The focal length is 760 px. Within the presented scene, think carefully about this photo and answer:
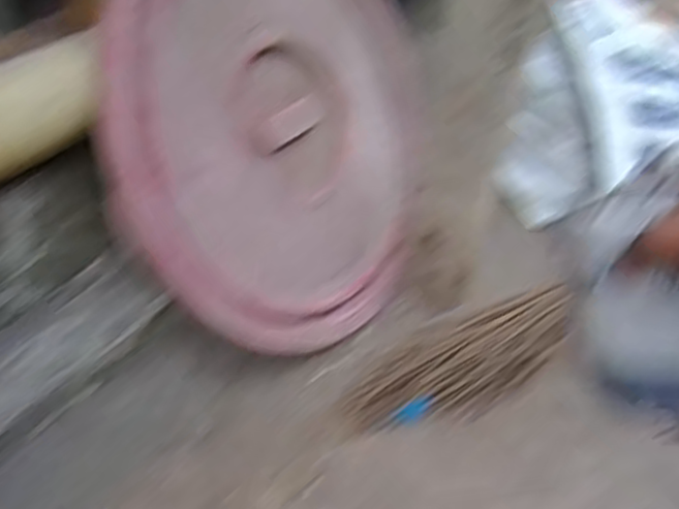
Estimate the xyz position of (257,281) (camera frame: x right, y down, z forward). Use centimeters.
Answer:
(-7.9, 2.6, 72.1)

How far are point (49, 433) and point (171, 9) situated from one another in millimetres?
383

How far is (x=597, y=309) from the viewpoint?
578 millimetres

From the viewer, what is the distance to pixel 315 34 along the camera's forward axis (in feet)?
2.734

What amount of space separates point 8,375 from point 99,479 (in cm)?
11.7

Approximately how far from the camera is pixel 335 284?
0.806 m

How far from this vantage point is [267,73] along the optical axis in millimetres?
774

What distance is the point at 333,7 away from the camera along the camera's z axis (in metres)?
0.857

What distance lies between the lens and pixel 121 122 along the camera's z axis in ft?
1.951

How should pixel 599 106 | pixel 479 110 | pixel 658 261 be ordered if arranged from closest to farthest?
pixel 658 261, pixel 479 110, pixel 599 106

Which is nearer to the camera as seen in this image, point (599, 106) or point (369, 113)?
point (369, 113)

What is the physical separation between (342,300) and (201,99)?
26.3cm

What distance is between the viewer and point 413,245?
33.88 inches

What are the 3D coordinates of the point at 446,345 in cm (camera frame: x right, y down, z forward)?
(10.8, 9.3, 79.9)

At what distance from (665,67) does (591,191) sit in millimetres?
256

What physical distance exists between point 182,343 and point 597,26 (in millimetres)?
720

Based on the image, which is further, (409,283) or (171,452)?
(409,283)

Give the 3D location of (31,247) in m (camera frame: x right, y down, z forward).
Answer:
(-0.266, -0.006, 0.629)

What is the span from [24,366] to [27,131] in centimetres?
19.7

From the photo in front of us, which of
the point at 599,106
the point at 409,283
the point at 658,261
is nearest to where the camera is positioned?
the point at 658,261

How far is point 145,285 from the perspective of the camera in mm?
662

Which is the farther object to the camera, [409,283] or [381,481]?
[409,283]

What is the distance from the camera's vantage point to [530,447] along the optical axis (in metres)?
0.748
